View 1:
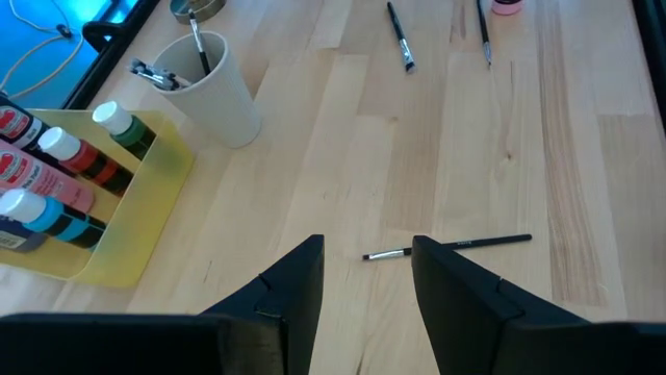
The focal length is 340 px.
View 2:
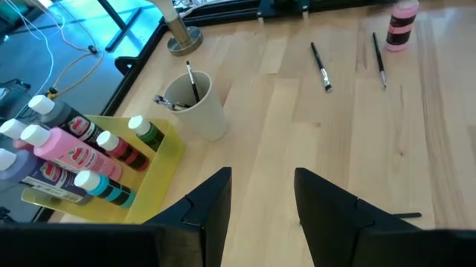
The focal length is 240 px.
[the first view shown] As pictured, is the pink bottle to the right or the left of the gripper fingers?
left
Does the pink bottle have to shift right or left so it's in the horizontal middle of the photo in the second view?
right
